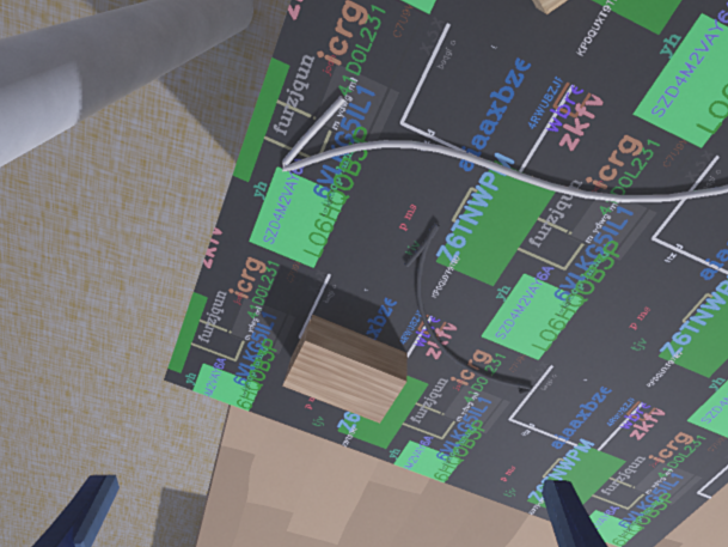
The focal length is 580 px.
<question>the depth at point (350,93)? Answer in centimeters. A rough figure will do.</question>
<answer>Maybe 29 cm.</answer>
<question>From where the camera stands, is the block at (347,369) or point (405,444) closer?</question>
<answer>That would be the block at (347,369).</answer>
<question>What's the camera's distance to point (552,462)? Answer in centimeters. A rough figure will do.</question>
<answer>The camera is 41 cm from point (552,462).</answer>
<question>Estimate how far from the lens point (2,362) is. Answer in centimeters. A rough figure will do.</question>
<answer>Depth: 160 cm.</answer>
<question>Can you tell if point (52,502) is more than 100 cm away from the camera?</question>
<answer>yes</answer>
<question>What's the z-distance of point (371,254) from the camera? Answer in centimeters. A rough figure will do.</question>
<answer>It's roughly 34 cm from the lens.</answer>
